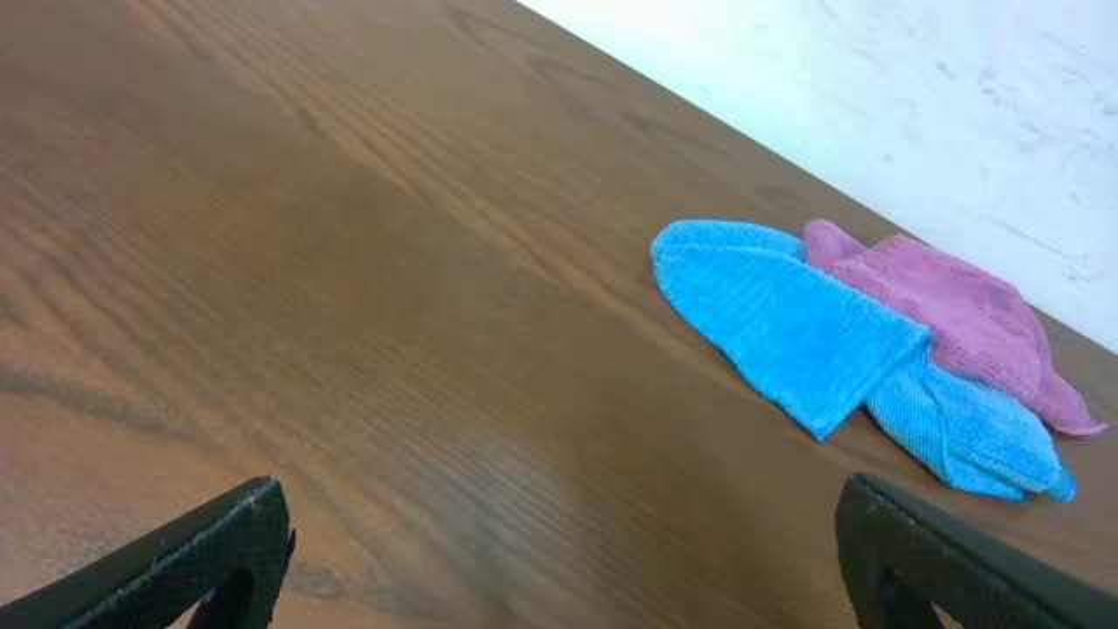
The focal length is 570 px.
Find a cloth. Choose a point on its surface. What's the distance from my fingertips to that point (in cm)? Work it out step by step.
Where the fingertips would meet: at (552, 519), depth ≈ 9.5 cm
Cloth: at (825, 350), depth ≈ 34.0 cm
Forward = object depth - fingertip depth = 34.0 - 9.5 = 24.5 cm
Right of the fingertips ≈ 16.4 cm
Down from the fingertips ≈ -1.2 cm
Distance = sqrt(forward^2 + right^2 + down^2) = sqrt(24.5^2 + 16.4^2 + (-1.2)^2) = 29.5 cm
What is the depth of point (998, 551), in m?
0.066
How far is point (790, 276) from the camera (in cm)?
35.9
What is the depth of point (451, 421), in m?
0.250
